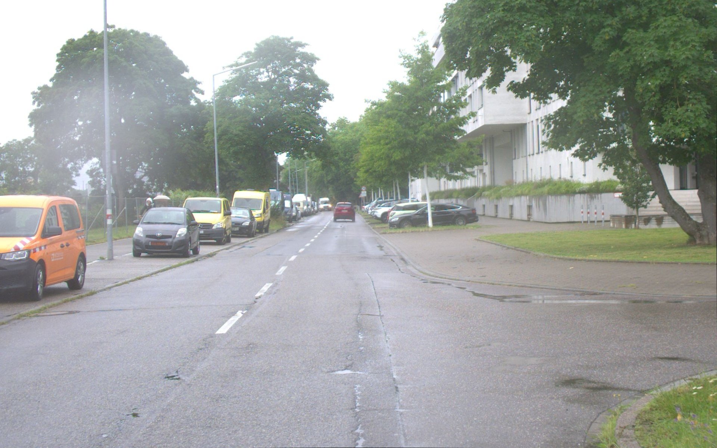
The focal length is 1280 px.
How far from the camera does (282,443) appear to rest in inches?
322

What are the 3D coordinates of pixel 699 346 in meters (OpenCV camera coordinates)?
(3.43, 1.27, 12.81)

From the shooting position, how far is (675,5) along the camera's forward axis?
28718 mm

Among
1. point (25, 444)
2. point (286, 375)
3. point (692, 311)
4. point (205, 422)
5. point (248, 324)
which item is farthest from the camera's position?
point (692, 311)

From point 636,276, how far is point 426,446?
16.0m

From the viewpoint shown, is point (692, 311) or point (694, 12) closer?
point (692, 311)

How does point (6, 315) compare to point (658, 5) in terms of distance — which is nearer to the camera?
point (6, 315)

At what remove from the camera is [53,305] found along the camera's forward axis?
2020 centimetres

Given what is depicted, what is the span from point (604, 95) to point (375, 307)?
39.9 feet

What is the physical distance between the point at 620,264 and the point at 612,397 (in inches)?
663

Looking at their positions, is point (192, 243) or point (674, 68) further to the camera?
point (192, 243)

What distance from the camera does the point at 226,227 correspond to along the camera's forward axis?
1975 inches

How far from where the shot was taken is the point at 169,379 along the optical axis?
1129cm

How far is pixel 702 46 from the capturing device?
2768 centimetres

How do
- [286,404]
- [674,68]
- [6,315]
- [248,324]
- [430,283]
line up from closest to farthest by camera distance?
[286,404], [248,324], [6,315], [430,283], [674,68]

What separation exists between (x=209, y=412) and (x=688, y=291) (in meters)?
12.7

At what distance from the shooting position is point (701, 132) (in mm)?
26767

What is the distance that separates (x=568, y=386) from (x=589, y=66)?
20.9m

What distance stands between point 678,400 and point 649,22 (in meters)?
20.6

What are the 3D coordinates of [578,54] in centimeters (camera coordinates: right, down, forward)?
(534, -394, 3070)

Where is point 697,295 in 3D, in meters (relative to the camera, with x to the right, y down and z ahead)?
(5.29, 1.17, 19.81)

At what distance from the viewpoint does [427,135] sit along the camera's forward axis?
62512mm

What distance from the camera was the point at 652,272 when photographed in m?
23.9
